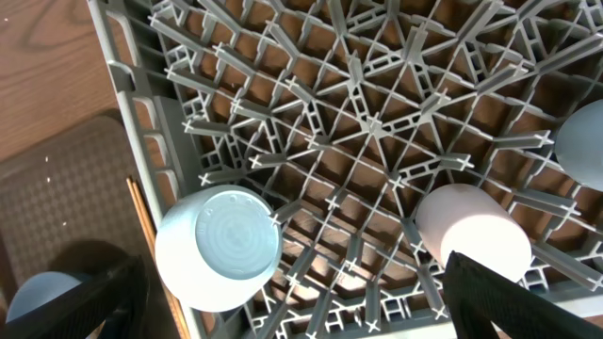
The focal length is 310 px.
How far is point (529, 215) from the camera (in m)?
0.29
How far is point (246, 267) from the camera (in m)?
0.26
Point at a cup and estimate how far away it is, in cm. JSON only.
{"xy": [465, 225], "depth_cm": 21.4}
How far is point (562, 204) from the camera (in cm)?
21.3
